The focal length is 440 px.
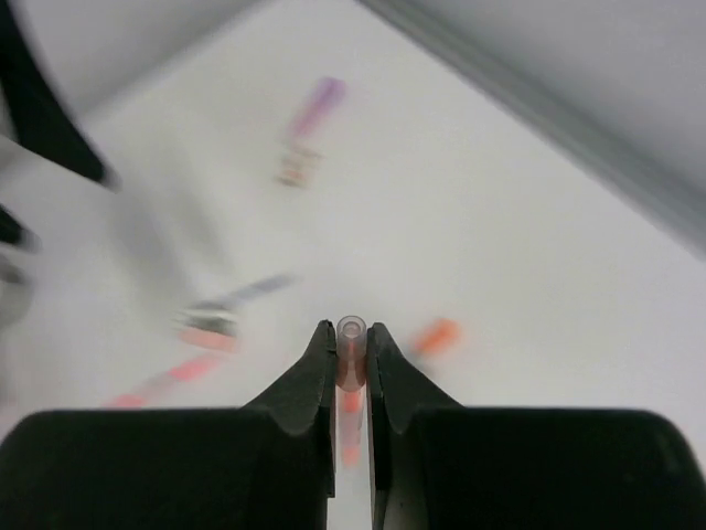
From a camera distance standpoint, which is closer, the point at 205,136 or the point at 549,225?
the point at 549,225

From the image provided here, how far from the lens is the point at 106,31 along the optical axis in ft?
2.33

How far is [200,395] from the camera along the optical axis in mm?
461

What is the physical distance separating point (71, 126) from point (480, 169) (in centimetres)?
40.5

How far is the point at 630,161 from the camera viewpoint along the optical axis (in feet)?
1.62

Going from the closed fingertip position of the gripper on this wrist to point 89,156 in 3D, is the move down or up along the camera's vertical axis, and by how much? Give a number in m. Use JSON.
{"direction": "up", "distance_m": 0.095}

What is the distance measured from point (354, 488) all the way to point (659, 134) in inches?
18.47

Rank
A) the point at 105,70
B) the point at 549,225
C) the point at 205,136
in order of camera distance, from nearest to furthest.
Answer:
the point at 549,225 < the point at 205,136 < the point at 105,70

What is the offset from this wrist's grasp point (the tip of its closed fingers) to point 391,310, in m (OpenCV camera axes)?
(0.034, 0.021, 0.311)

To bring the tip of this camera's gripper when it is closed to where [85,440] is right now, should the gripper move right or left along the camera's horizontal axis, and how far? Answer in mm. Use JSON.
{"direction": "left", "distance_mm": 18}

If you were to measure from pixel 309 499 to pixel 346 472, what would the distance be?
1.234 ft

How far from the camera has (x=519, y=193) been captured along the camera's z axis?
48.9 centimetres

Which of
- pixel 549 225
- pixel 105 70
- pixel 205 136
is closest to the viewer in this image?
pixel 549 225

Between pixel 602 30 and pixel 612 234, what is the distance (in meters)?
0.21

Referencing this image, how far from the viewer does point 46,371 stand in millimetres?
509

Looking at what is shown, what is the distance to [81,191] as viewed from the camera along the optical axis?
62.5cm

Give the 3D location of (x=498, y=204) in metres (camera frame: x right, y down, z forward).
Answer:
(0.154, -0.074, 0.489)

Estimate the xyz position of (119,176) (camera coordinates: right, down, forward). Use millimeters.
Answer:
(-348, -136, 621)

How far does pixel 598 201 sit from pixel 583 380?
0.649ft

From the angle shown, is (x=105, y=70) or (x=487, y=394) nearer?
(x=487, y=394)

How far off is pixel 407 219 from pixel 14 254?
1.789ft

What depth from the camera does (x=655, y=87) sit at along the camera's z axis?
1.384ft

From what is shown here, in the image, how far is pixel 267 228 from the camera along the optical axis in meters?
0.53

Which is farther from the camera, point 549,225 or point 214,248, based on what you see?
point 214,248

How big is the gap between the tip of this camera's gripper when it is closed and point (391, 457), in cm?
8.4

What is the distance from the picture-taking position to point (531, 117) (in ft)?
1.79

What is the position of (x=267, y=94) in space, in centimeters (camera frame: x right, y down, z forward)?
(-13.7, -25.8, 63.4)
